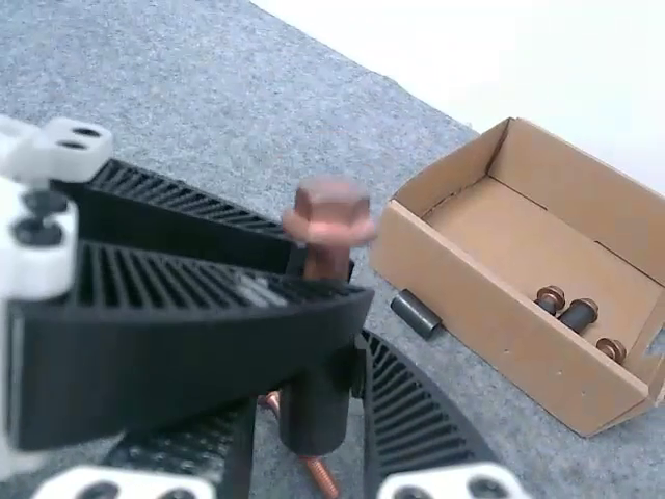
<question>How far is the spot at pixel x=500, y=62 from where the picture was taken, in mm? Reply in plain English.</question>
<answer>In this image, the depth of the spot at pixel x=500, y=62 is roughly 468 millimetres.</answer>
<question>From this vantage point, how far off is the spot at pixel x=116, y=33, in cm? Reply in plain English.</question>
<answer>The spot at pixel x=116, y=33 appears at a camera distance of 52.3 centimetres.</answer>
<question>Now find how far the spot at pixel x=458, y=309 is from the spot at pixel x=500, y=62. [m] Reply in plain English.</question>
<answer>The spot at pixel x=458, y=309 lies at a distance from the spot at pixel x=500, y=62 of about 0.283 metres.</answer>
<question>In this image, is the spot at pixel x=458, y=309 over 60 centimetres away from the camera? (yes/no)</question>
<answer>No.</answer>
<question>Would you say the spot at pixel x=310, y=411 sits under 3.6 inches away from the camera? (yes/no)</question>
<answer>No.</answer>
